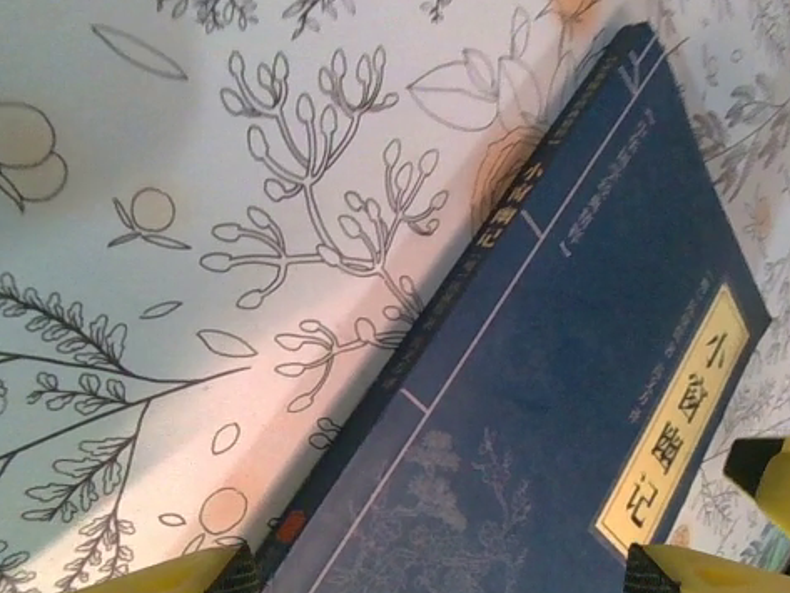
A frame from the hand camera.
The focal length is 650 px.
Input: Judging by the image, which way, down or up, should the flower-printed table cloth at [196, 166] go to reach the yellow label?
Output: Down.
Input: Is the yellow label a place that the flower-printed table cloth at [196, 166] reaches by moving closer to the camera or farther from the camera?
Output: Farther.
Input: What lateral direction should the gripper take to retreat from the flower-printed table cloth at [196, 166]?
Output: Right.
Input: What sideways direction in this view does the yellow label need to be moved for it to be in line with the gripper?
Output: Left.
